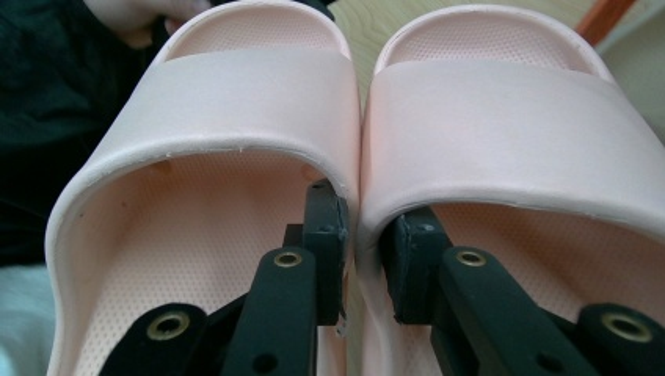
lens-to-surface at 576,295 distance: 0.125 m
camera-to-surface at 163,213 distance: 0.162 m
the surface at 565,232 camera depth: 0.137 m
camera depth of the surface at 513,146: 0.084 m
